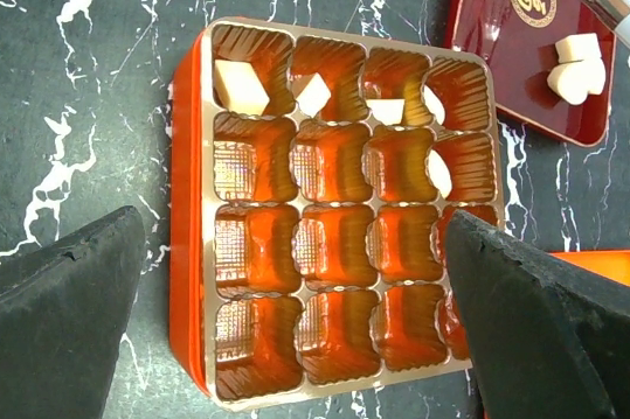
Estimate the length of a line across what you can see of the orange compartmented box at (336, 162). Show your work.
Actual size ≈ 17.9 cm
Edge pixels: (334, 393), (338, 33)
Apparent size = √((338 - 334)² + (393 - 33)²) = 360 px
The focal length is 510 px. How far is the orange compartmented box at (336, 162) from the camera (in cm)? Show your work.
Depth = focal length × actual size / apparent size = 510 × 17.9 / 360 = 25.4 cm
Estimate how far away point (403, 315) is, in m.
0.300
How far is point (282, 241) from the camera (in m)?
0.259
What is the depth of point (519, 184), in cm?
39.2
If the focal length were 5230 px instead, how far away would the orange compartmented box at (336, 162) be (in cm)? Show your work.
Depth = focal length × actual size / apparent size = 5230 × 17.9 / 360 = 260.0 cm
